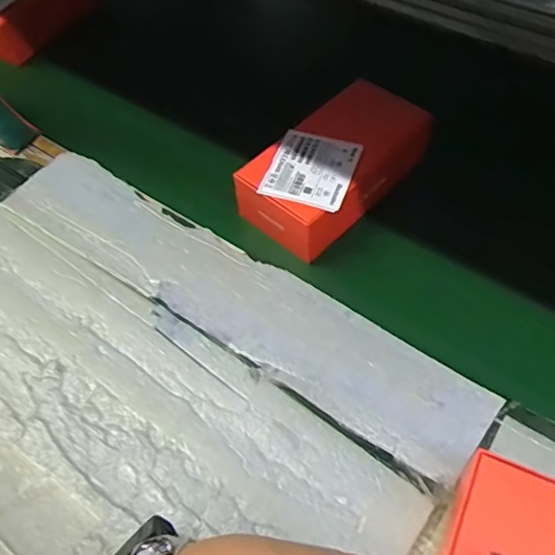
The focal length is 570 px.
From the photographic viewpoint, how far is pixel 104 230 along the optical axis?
1.744ft

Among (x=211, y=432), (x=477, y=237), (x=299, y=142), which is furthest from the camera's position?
(x=477, y=237)

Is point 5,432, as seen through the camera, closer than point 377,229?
Yes

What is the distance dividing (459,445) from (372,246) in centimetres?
19.5

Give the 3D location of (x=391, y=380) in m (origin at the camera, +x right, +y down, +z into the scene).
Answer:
(0.087, 0.079, 0.433)

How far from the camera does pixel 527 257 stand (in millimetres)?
839

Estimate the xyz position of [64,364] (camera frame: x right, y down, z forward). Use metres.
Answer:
(-0.173, 0.071, 0.461)

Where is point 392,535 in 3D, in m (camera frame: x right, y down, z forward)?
(0.076, 0.171, 0.375)

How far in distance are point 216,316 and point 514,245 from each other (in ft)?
1.78

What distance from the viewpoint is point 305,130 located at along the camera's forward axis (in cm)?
53.0

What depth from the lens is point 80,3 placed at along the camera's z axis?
770mm

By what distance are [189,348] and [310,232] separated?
140 millimetres

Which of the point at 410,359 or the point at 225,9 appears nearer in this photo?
the point at 410,359

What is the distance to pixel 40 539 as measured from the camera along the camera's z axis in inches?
15.31

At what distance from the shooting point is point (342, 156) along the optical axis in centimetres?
51.0

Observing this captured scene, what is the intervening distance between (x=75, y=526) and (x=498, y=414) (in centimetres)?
31.0

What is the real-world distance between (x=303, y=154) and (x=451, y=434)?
0.27 meters

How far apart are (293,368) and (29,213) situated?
0.998ft

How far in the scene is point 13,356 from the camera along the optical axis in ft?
1.53

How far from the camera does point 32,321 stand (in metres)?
0.48

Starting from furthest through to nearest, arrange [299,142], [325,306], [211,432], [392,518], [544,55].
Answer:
[544,55] > [299,142] > [325,306] > [211,432] > [392,518]

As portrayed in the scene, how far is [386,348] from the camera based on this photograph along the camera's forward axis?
0.45 metres
